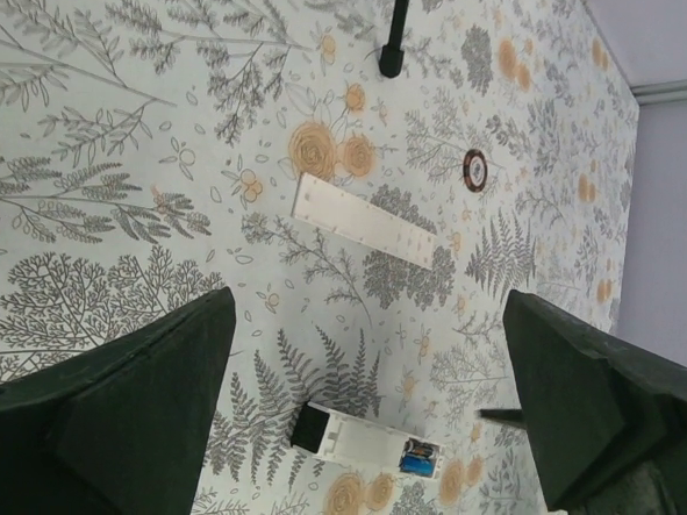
[request] Hey, is the white strip at pixel column 329, row 207 within 10 centimeters of your fingertips right now? (Y/N)
[reply] N
[request] Hey, is the small round token at pixel column 476, row 166 within 21 centimeters of your fingertips right now? (Y/N)
[reply] N
